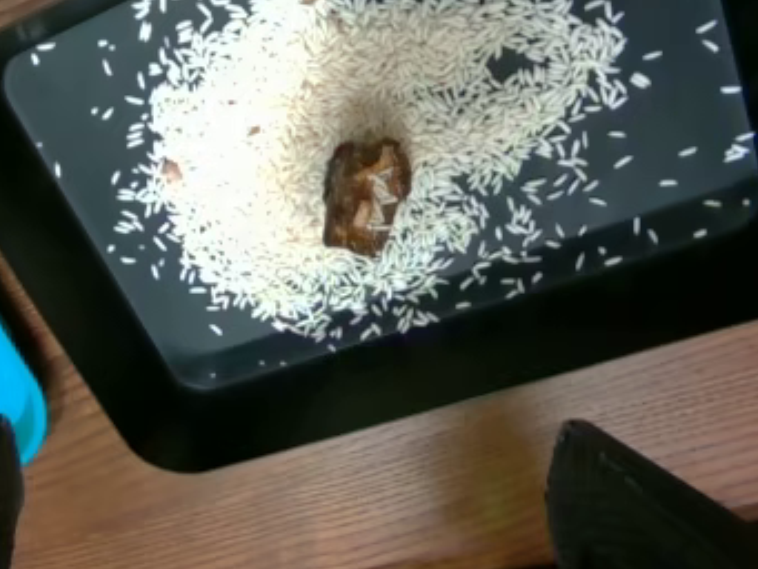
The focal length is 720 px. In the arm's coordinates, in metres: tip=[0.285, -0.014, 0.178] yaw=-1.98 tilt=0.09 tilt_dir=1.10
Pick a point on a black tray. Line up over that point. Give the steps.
Black tray: at (214, 398)
Spot straight below the gripper: (327, 85)
Error right in the picture ≈ -0.046 m
Error up in the picture ≈ -0.145 m
Picture right, in the arm's axes = (cos(yaw), sin(yaw)) = (cos(-1.98), sin(-1.98)) = (-0.398, -0.917)
Picture up, in the arm's axes = (-sin(yaw), cos(yaw)) = (0.917, -0.398)
Move = error right × picture right + error up × picture up = -0.046 × (-0.398, -0.917) + (-0.145) × (0.917, -0.398) = (-0.115, 0.100) m
Goal = tip + move = (0.285, -0.014) + (-0.115, 0.100) = (0.170, 0.086) m
Distance to move = √((-0.115)² + 0.100²) = 0.152 m
Lined up before moving (within 0.02 m)? 0.152 ≥ 0.02, so no
